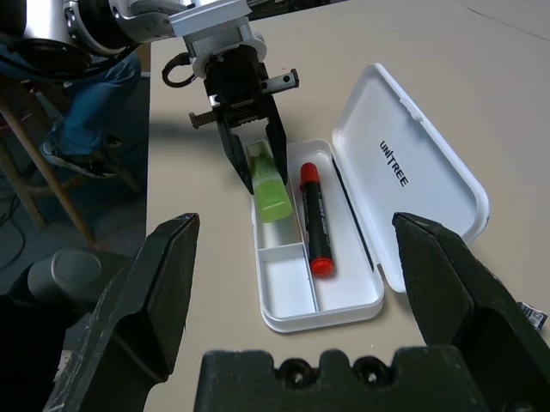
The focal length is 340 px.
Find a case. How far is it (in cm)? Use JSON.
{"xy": [390, 165], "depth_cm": 26.2}
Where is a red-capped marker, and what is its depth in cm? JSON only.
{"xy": [321, 263], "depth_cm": 24.8}
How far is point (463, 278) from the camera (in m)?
0.08
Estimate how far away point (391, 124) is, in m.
0.27
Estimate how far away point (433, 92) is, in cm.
42.5
